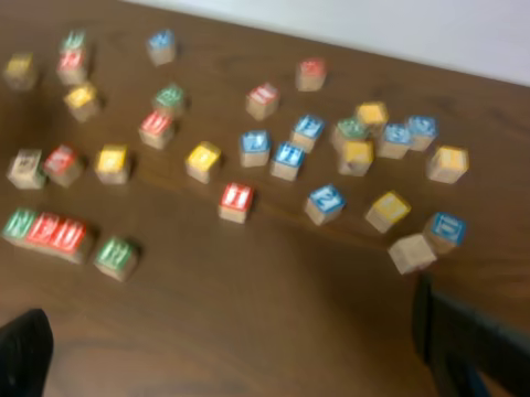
<question>Check this for me: is the blue-faced cube at (x=255, y=145) narrower than 8.4 cm? (Y/N)</question>
<answer>Y</answer>
<question>In comparison with the yellow-faced cube at (x=446, y=169), is the blue-faced cube at (x=255, y=145) positioned left or right in the photo?</question>
<answer>Left</answer>
